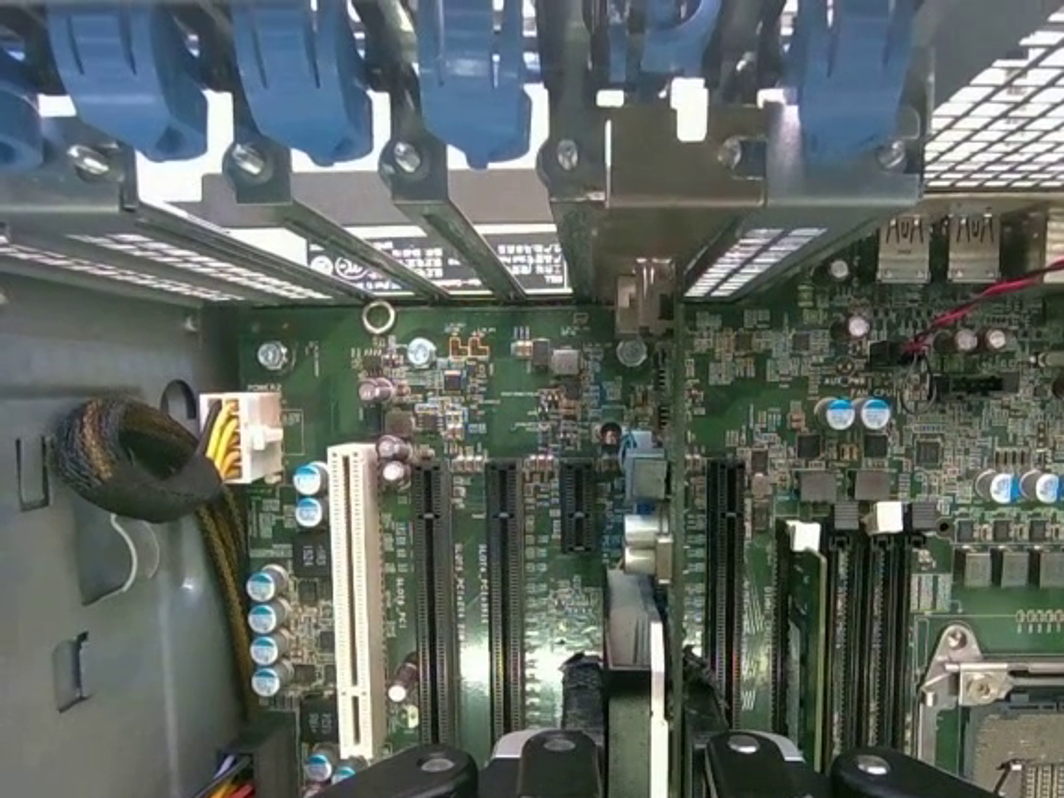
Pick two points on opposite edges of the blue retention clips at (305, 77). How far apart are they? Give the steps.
Actual size: about 1.3 cm
Edge pixels: (244, 91), (362, 66)
Size in pixels = sqrt((362 - 244)^2 + (91 - 66)^2) = 121 px
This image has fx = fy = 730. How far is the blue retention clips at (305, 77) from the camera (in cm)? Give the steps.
Distance = focal length * actual size / size in pixels = 730 * 1.3 / 121 = 7.8 cm
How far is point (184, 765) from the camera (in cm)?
18.7
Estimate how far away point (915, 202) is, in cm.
9.3
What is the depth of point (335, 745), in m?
0.208
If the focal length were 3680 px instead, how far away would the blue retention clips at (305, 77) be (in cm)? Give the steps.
Distance = focal length * actual size / size in pixels = 3680 * 1.3 / 121 = 39.5 cm
